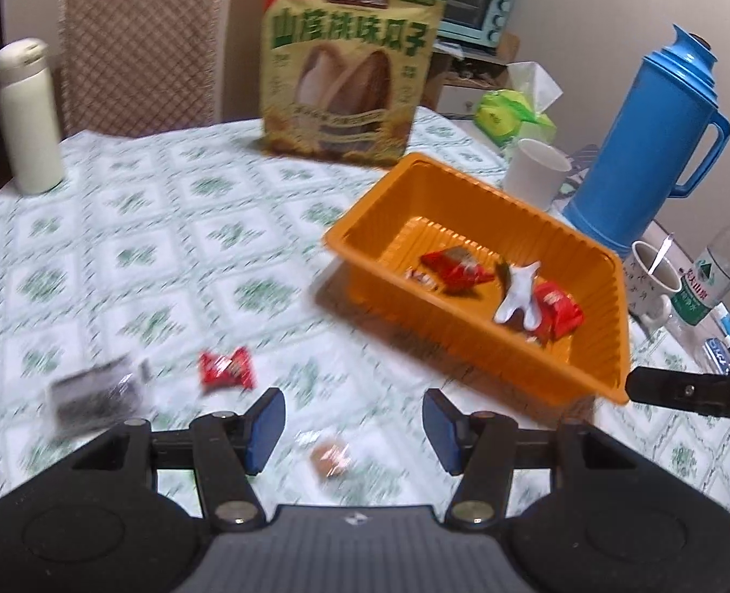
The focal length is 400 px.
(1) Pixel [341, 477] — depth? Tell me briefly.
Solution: The camera is separated from pixel [341, 477] by 24.8cm.
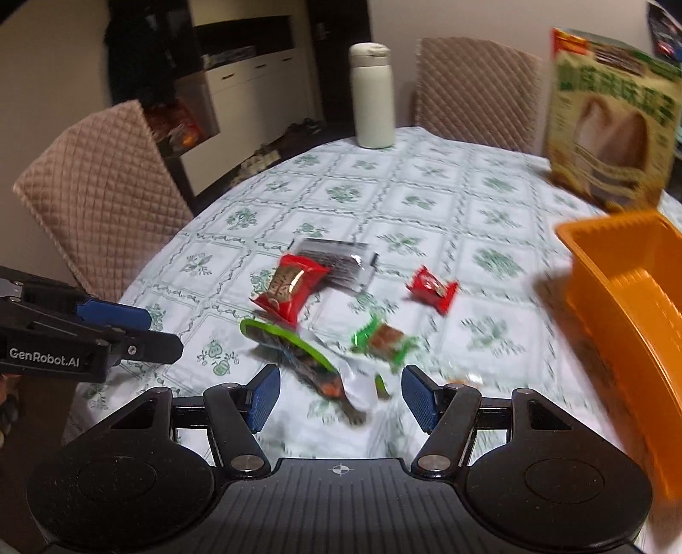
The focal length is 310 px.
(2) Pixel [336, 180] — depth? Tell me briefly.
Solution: The camera is separated from pixel [336, 180] by 43.4cm.
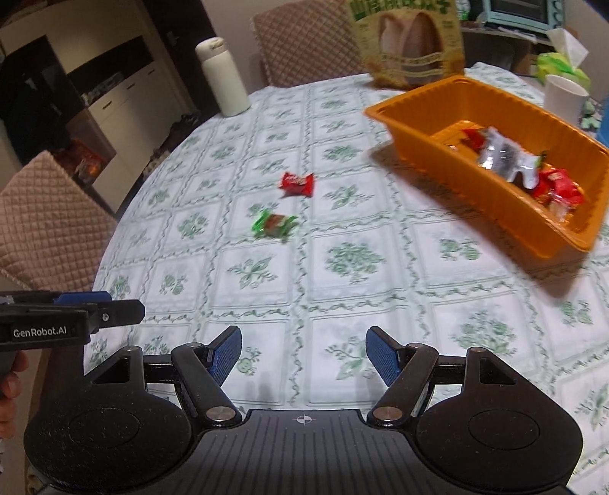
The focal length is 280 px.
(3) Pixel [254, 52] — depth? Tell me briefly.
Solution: The camera is separated from pixel [254, 52] by 110.2cm.
